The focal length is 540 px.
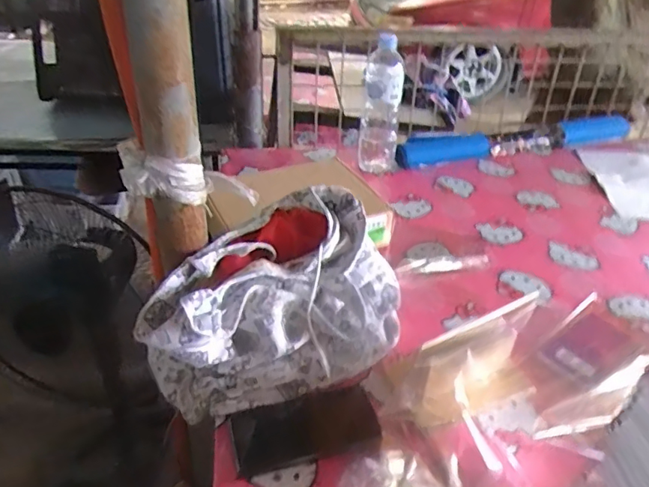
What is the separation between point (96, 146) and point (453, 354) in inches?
46.49

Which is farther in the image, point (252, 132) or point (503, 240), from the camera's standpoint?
point (252, 132)

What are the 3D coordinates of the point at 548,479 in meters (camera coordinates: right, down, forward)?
(0.235, 0.248, 0.562)

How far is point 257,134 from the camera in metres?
1.22

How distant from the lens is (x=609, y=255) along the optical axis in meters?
0.91

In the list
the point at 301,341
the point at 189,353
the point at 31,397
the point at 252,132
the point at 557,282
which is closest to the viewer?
the point at 189,353

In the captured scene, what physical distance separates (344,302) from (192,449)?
1.605 ft

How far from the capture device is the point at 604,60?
1232mm

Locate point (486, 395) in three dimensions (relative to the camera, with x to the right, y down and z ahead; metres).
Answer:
(0.191, 0.180, 0.632)

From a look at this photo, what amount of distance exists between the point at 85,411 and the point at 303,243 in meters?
1.13

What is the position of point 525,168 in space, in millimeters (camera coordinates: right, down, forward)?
(438, -164, 1166)

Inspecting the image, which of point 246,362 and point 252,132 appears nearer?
point 246,362

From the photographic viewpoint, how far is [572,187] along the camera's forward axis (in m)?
1.11

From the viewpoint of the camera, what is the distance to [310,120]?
4.207 feet

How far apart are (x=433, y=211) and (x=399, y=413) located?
0.49 m

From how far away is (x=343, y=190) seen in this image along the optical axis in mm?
699

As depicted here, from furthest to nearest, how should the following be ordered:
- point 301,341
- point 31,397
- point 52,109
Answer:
1. point 52,109
2. point 31,397
3. point 301,341

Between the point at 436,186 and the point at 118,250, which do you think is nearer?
the point at 118,250

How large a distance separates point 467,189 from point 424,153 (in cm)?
14.3

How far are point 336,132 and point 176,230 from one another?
0.78 meters

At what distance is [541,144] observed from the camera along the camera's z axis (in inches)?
48.17

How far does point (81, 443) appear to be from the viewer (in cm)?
148.1

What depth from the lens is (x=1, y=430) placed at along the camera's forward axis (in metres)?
1.43
